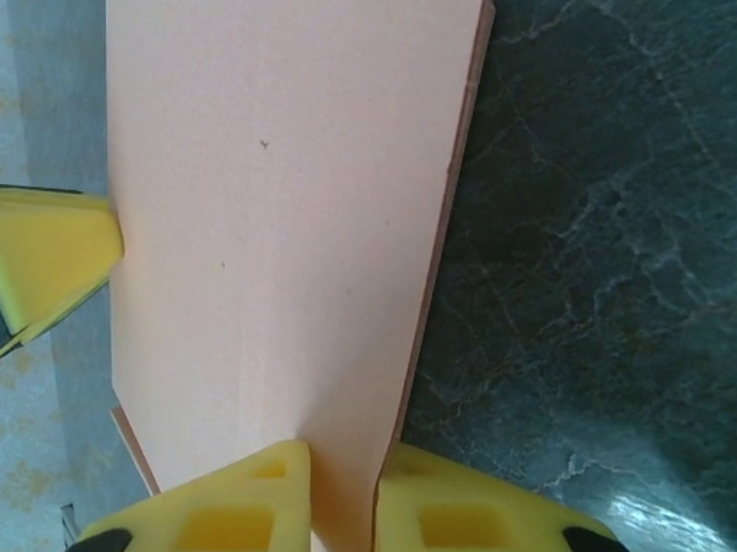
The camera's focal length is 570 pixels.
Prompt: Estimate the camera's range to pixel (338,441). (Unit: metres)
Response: 0.092 metres.

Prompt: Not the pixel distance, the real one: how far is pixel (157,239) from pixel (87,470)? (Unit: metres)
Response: 0.435 metres.

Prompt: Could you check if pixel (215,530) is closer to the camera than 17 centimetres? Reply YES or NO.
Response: YES.

